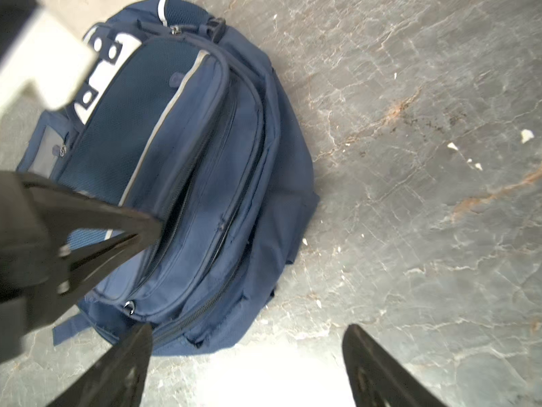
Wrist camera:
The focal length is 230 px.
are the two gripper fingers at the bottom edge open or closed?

The gripper is open.

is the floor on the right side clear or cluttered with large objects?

Clear of large objects

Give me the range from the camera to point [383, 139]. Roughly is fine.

9in

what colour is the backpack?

The backpack is navy blue.

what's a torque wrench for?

It tightens bolts or nuts to a specific torque.

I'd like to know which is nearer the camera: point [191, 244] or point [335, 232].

point [191, 244]

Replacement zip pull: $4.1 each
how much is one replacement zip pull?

$4.1

